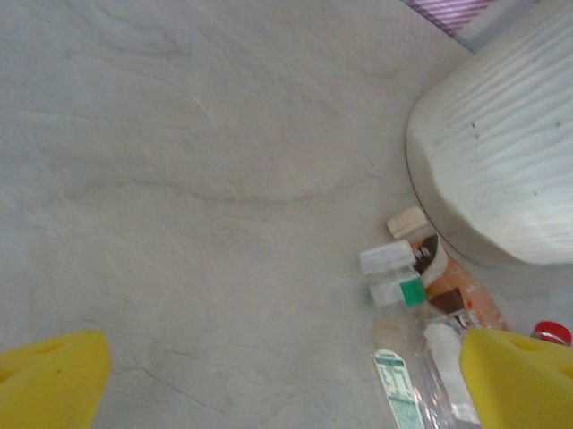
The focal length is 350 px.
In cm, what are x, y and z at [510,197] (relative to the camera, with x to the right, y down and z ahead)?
(18.4, -1.4, 27.9)

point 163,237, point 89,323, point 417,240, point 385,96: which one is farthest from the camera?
point 385,96

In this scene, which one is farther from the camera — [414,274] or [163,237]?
[414,274]

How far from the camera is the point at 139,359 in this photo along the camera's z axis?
0.206 m

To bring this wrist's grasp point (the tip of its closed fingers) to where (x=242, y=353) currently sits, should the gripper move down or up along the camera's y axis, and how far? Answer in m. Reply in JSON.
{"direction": "down", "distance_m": 0.057}

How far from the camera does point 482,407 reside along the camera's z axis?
0.281 feet

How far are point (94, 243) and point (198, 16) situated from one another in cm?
20.7

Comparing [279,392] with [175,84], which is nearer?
[279,392]

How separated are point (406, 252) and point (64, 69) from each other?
0.273 meters

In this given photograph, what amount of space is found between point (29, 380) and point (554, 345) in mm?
109

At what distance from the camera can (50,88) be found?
0.226 metres

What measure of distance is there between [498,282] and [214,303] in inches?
12.35

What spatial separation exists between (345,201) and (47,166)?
8.76 inches

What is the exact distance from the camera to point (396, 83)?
1.283 feet

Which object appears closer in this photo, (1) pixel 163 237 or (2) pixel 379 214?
(1) pixel 163 237

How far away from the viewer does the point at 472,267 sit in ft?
1.192

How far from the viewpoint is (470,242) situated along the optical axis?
1.110 ft

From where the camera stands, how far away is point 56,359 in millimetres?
73

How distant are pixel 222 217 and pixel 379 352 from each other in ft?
0.502

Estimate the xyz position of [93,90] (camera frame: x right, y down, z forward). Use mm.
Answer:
(-128, -85, 238)

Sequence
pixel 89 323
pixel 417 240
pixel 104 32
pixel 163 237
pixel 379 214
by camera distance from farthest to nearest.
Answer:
pixel 379 214
pixel 417 240
pixel 104 32
pixel 163 237
pixel 89 323

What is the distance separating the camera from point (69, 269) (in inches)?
8.00

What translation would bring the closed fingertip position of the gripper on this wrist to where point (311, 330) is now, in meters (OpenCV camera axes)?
(0.021, 0.050, 0.169)

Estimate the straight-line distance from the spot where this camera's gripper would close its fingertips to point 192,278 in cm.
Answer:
15.3

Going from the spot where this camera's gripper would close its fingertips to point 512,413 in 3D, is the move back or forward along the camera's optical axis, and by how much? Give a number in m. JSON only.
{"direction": "back", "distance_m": 0.018}

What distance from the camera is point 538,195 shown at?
26.2 cm

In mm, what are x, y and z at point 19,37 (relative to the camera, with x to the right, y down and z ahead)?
(-170, -116, 226)
